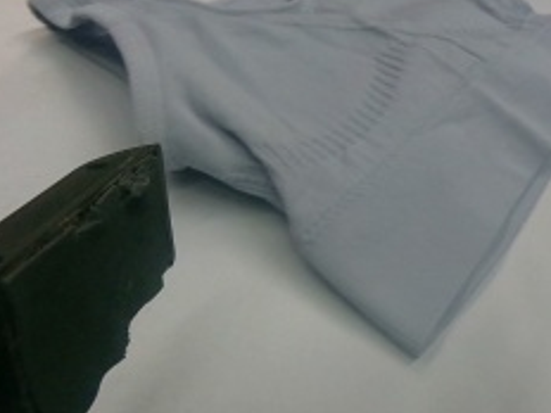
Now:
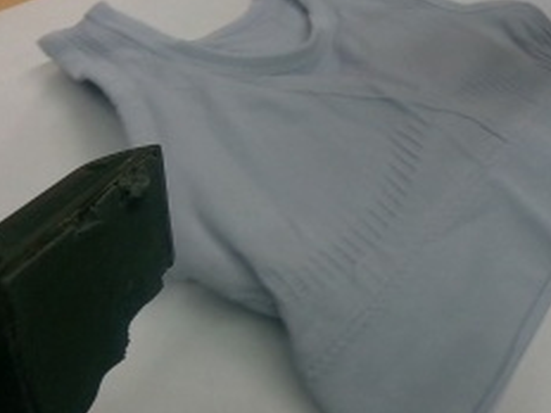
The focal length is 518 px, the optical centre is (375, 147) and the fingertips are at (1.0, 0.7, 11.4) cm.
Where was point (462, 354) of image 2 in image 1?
[456, 230]
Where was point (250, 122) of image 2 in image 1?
[240, 44]
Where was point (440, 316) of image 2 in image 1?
[432, 197]
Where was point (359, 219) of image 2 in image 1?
[348, 117]
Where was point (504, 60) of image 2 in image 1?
[477, 20]
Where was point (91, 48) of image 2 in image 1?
[82, 3]
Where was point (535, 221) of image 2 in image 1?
[517, 125]
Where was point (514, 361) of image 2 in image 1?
[507, 241]
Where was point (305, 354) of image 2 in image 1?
[299, 219]
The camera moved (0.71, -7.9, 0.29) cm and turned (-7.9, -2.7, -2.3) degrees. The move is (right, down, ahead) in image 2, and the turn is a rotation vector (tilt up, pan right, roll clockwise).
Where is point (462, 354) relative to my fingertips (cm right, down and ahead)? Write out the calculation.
In image 1: (456, 230)
Lens distortion: small
Without the rotation = (456, 230) rotated by (7.9, 2.7, 2.3) degrees = (478, 162)
Parallax in y = 162 − 354 = -192 px
Pixels from centre = 162 − 147 = 15 px
Depth = (focal length × move down − pixels from centre × move ahead) ÷ parallax = (518 × (-7.9) − 15 × 0.29) ÷ (-192) = (-4092.2 − 4.35) ÷ (-192) = -4096.55 ÷ (-192) = 21.3 cm
Right of the camera = (x − centre x) × depth ÷ focal length = (462 − 375) × 21.3 ÷ 518 = 3.6 cm
Down from the camera = (y − centre y) × depth ÷ focal length = (354 − 147) × 21.3 ÷ 518 = 8.5 cm
From the fingertips = (right, down, depth) − fingertips = (3.6, 8.5, 21.3) − (1.0, 0.7, 11.4) = (2.6, 7.8, 9.9) cm
Between the fingers? no
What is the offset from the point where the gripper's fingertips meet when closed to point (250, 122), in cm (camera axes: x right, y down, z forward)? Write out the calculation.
In image 1: (240, 44)
Lens distortion: small
Without the rotation = (240, 44) rotated by (7.9, 2.7, 2.3) degrees = (267, -36)
Parallax in y = -36 − 122 = -158 px
Pixels from centre = -36 − 147 = -183 px
Depth = (focal length × move down − pixels from centre × move ahead) ÷ parallax = (518 × (-7.9) − (-183) × 0.29) ÷ (-158) = (-4092.2 − (-53.07)) ÷ (-158) = -4039.13 ÷ (-158) = 25.6 cm
Right of the camera = (x − centre x) × depth ÷ focal length = (250 − 375) × 25.6 ÷ 518 = -6.2 cm
Down from the camera = (y − centre y) × depth ÷ focal length = (122 − 147) × 25.6 ÷ 518 = -1.2 cm
From the fingertips = (right, down, depth) − fingertips = (-6.2, -1.2, 25.6) − (1.0, 0.7, 11.4) = (-7.2, -1.9, 14.2) cm
Between the fingers? no
